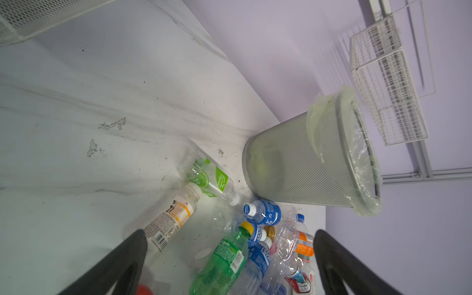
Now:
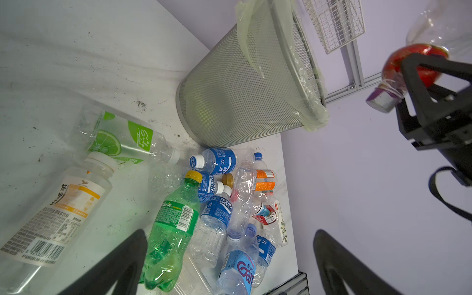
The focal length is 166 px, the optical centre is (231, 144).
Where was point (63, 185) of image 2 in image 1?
[174, 201]
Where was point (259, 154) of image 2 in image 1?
[302, 216]
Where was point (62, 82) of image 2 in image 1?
[184, 132]
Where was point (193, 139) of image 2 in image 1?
[248, 187]
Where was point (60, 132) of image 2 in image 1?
[175, 163]
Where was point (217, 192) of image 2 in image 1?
[260, 240]
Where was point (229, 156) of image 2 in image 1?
[276, 212]
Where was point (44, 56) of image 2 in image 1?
[180, 115]
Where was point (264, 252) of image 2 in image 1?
out of view
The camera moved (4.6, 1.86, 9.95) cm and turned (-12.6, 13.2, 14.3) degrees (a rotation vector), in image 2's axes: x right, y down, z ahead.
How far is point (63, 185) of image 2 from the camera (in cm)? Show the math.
Same point in image 1: (174, 201)
Lens distortion: small
Without the rotation = (174, 201) rotated by (12.6, -13.2, -14.3) degrees = (145, 184)
Parallax in x = 145 - 63 = 82 px
Pixels from centre = 145 - 231 = -86 px
Depth = (focal length × move right - pixels from centre × move ahead) / parallax = (166 × 4.6 - (-86) × 9.95) / 82 = (763.6 - (-855.7)) / 82 = 1619.3 / 82 = 19.7 cm
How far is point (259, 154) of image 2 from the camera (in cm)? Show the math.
Same point in image 1: (302, 216)
Lens distortion: small
Without the rotation = (302, 216) rotated by (12.6, -13.2, -14.3) degrees = (267, 160)
Parallax in x = 267 - 259 = 8 px, too small to triangulate
Depth ≈ 59.2 cm
